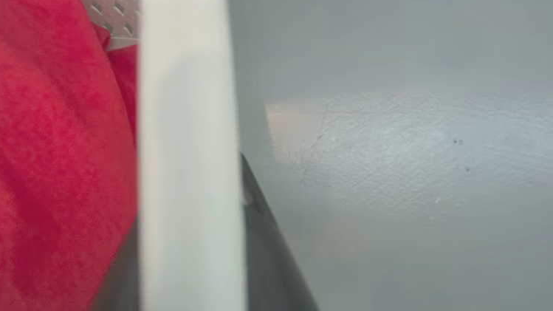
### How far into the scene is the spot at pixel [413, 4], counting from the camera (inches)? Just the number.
7.7

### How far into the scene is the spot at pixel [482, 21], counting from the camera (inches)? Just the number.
7.6

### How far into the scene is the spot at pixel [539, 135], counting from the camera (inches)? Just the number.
7.5

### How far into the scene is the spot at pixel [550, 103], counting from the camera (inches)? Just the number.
7.5

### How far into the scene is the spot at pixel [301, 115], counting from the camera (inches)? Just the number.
8.0

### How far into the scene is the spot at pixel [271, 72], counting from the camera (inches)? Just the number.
8.0

